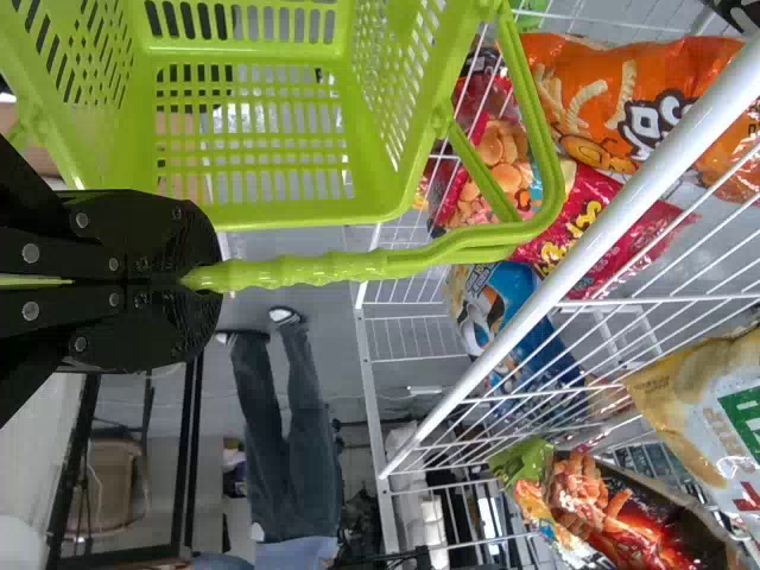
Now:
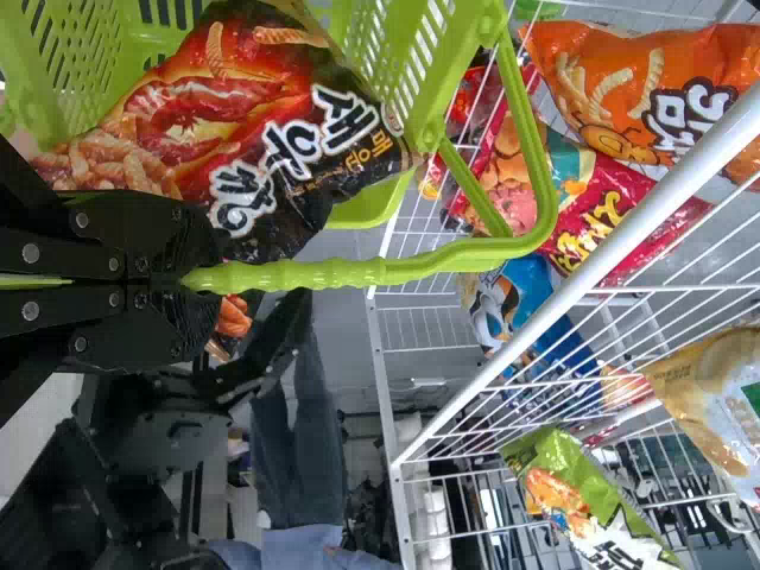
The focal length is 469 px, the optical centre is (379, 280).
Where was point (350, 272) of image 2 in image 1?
moved
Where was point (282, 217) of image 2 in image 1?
moved
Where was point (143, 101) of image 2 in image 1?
moved
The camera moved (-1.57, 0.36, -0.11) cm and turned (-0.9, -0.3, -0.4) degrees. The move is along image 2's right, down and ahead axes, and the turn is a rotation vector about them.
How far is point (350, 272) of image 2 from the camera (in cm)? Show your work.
In image 1: it moved, so can't triangulate
Depth ~ 16.2 cm
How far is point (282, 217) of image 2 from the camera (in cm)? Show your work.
In image 1: it moved, so can't triangulate
Depth ~ 22.9 cm
